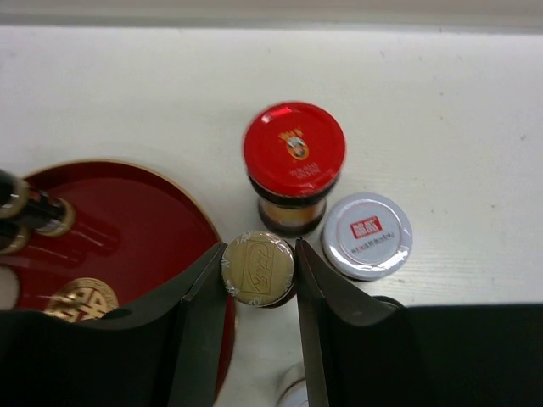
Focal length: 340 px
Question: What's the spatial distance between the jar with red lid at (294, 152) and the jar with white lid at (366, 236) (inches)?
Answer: 3.1

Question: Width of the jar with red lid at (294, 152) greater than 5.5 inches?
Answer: no

